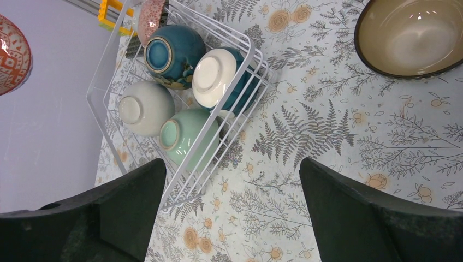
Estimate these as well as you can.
<question>I'm aiming for the pale green bowl at pixel 180,129: left or right from here?
a) right
b) left</question>
<answer>b)</answer>
<question>If we only count the gripper's forward direction, how far is the pale green bowl at pixel 180,129 from the fingertips?
a) 35.8 cm
b) 8.1 cm
c) 17.0 cm</question>
<answer>c)</answer>
<question>Need to know: does aligning with the brown bowl at pixel 409,30 require a leftward move of the jaws?
a) No
b) Yes</question>
<answer>a)</answer>
